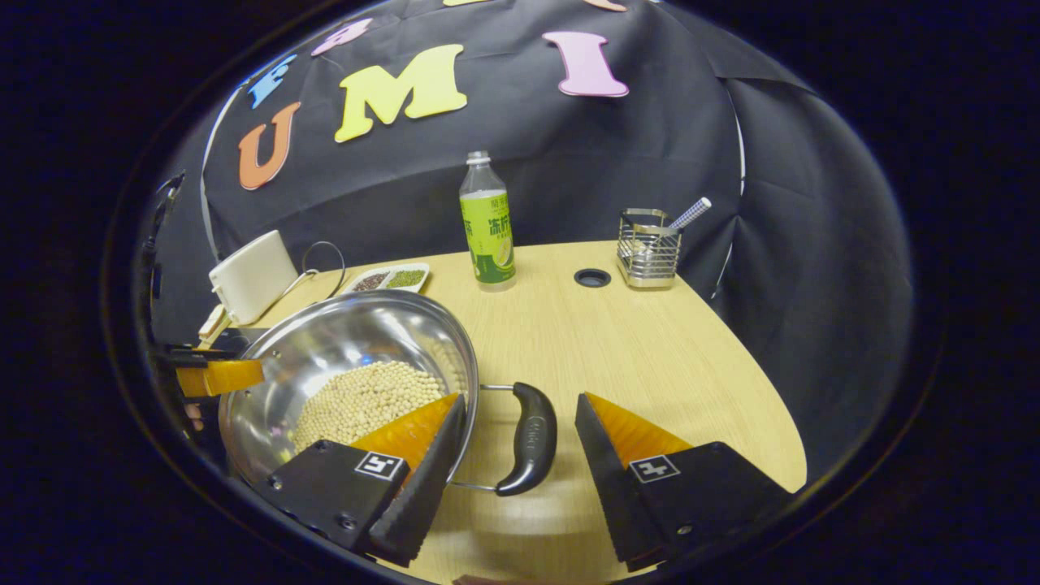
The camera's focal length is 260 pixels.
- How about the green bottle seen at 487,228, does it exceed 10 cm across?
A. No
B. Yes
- A
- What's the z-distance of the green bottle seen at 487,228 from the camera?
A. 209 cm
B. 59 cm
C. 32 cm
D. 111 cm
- C
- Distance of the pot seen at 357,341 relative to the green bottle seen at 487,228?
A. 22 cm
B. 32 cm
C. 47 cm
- A
